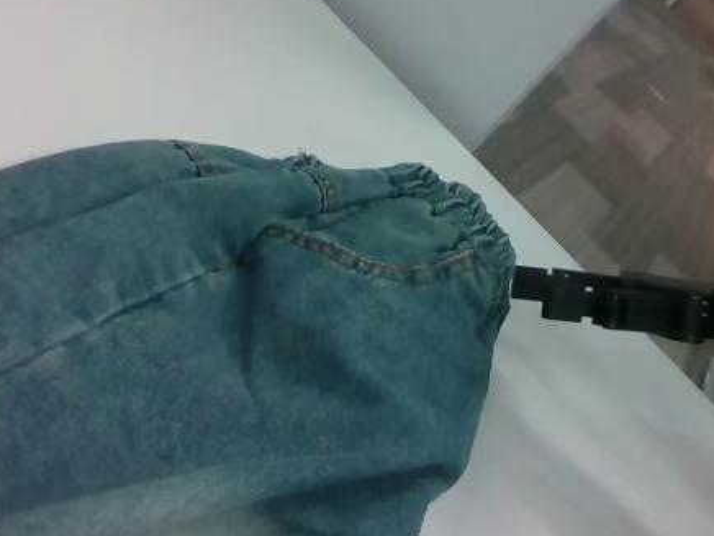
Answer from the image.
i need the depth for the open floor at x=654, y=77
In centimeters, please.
roughly 505.8 centimeters

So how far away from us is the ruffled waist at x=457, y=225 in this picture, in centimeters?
roughly 49.0 centimeters

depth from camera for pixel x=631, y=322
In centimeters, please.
roughly 45.4 centimeters

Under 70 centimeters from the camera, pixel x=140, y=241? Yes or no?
yes

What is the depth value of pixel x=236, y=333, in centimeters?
roughly 39.8 centimeters

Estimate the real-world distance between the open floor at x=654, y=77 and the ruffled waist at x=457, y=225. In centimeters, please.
roughly 489.6 centimeters

